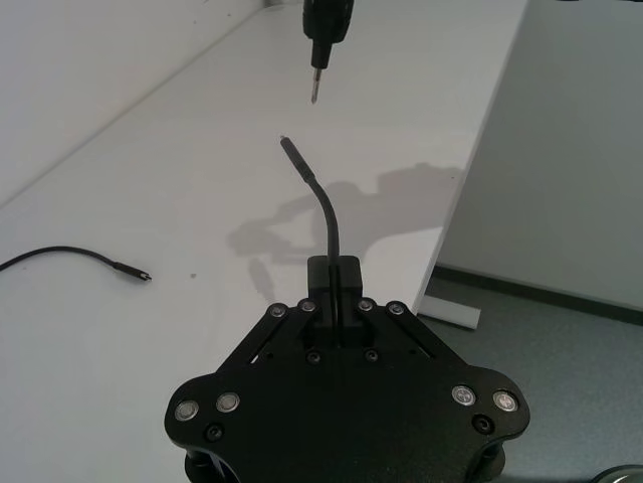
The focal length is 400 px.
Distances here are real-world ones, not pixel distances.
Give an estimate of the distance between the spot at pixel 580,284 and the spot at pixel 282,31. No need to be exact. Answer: 0.94 metres.
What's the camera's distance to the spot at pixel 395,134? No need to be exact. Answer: 0.41 metres.
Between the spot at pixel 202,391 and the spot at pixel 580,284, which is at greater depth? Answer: The spot at pixel 580,284.
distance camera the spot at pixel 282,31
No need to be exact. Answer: 0.69 metres.
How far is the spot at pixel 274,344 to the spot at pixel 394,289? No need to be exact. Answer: 0.15 metres.
